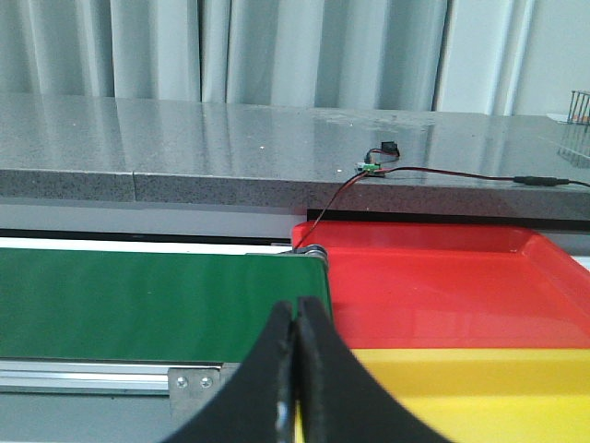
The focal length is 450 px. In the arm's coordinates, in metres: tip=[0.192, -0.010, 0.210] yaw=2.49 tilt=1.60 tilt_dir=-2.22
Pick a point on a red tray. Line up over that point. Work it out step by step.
Red tray: pixel (443, 286)
Where the gripper would land: below the picture
Error right in the picture ~ 0.170 m
Error up in the picture ~ 0.369 m
Picture right, in the arm's axes = (cos(yaw), sin(yaw)) = (cos(2.49), sin(2.49)) = (-0.795, 0.606)
Picture up, in the arm's axes = (-sin(yaw), cos(yaw)) = (-0.606, -0.795)
Move = error right * picture right + error up * picture up = 0.170 * (-0.795, 0.606) + 0.369 * (-0.606, -0.795) = (-0.359, -0.190) m
Target = tip + move = (0.192, -0.010) + (-0.359, -0.190) = (-0.167, -0.200) m
Length of the move = sqrt((-0.359)**2 + (-0.190)**2) = 0.406 m
Lined up before the move (within 0.02 m)? 0.406 >= 0.02, so no
